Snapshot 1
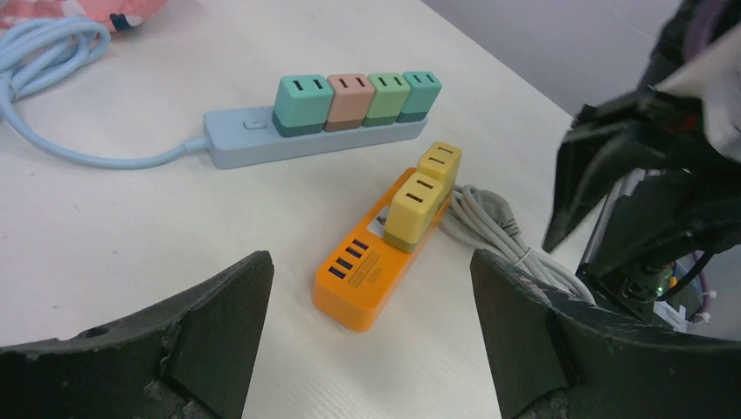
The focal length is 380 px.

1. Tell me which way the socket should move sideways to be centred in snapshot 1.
Right
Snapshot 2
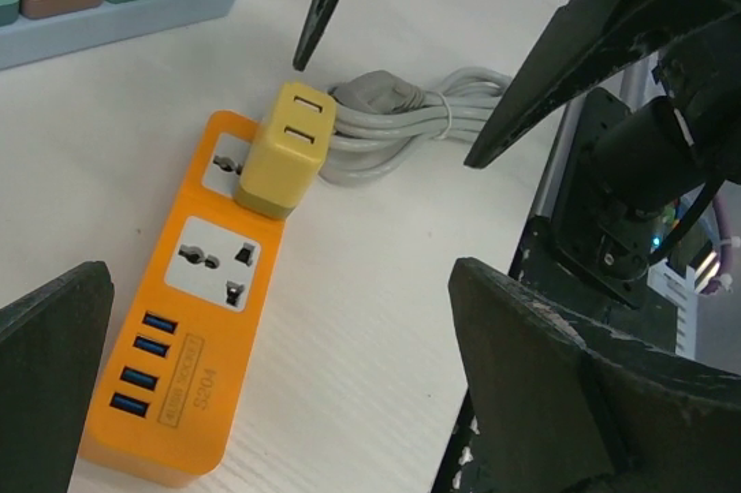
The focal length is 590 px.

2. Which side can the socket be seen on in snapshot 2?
Left
